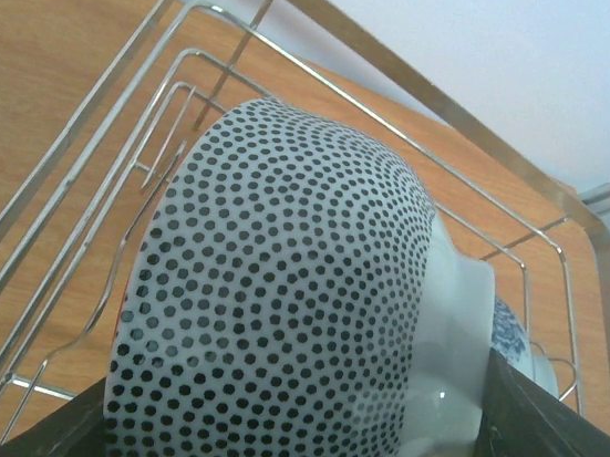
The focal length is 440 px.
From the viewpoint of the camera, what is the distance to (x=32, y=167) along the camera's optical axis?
218mm

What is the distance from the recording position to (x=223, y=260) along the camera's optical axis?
71 millimetres

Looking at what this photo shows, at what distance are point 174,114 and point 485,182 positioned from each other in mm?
315

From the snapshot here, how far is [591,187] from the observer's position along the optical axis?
557 millimetres

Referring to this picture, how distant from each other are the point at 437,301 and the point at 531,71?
0.350 meters

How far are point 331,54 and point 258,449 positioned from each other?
13.42 inches

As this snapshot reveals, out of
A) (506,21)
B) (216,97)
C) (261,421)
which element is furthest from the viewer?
(506,21)

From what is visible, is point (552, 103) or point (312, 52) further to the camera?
point (552, 103)

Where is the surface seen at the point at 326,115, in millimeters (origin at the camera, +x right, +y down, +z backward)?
(17, -90, -346)

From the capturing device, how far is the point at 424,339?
8.6 centimetres

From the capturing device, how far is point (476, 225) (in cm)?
40.7

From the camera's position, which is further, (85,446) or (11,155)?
(11,155)

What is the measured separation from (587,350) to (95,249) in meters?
0.463

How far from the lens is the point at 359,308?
7.5cm

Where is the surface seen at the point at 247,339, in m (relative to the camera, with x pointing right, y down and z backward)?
(-0.009, 0.018, -0.069)

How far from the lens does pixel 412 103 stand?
0.404 metres

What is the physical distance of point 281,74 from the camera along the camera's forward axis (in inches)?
13.16

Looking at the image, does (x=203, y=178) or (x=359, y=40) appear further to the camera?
(x=359, y=40)

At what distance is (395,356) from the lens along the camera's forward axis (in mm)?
80

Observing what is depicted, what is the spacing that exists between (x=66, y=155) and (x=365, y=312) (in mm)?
212

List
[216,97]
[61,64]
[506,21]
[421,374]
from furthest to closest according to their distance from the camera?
1. [506,21]
2. [216,97]
3. [61,64]
4. [421,374]

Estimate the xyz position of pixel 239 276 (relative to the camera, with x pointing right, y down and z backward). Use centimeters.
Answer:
(-1.1, 0.8, -7.1)

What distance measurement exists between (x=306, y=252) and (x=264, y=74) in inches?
10.96
